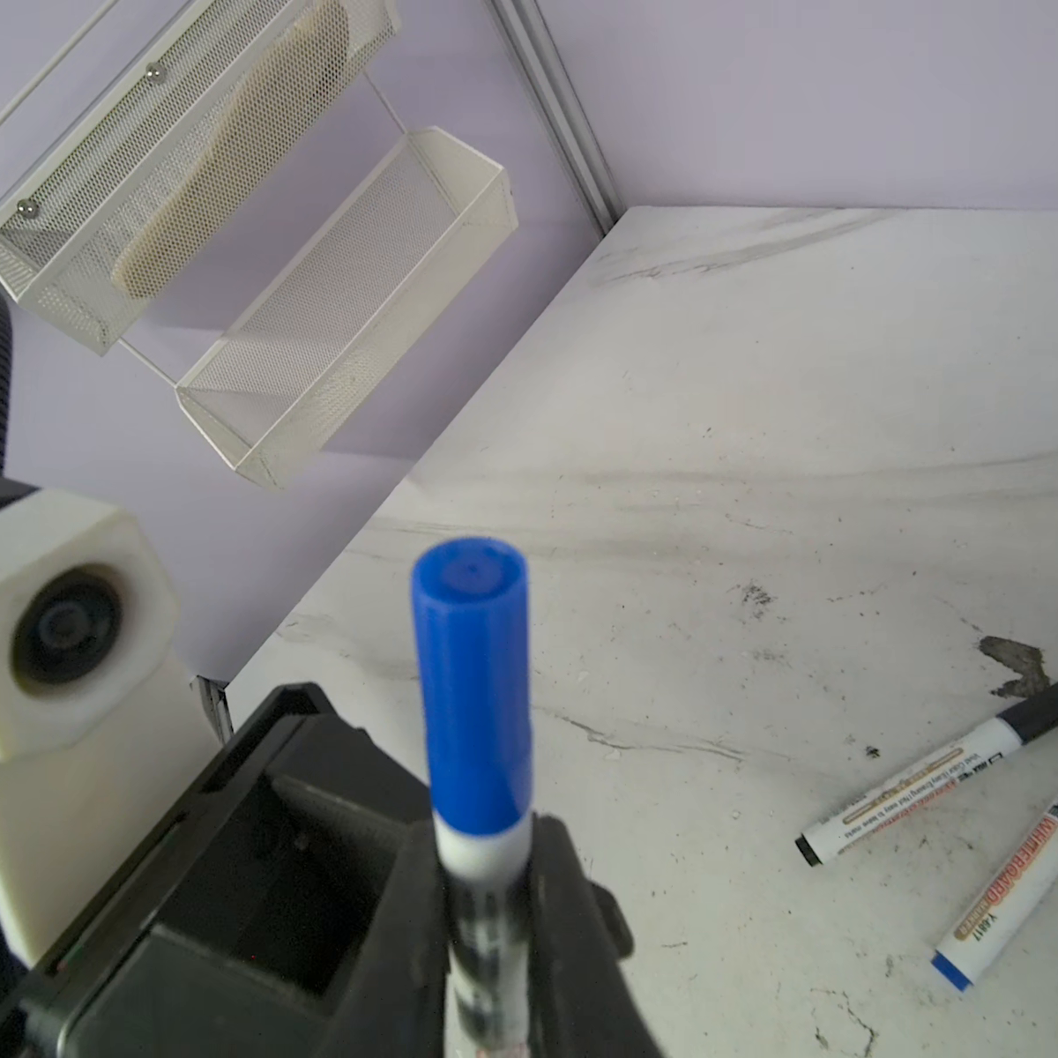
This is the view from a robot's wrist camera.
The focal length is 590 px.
Prompt: gripper aperture needed for the blue cap at (465, 619)? Reply in plain English.
Response: Probably around 1.2 centimetres.

Prompt: What depth would a depth sensor at the camera report for the blue cap at (465, 619)? Reply in plain English.
Response: The depth is 6.0 centimetres.

Prompt: Can you estimate how long the blue cap at (465, 619) is? Reply in plain English.
Response: around 3.5 centimetres

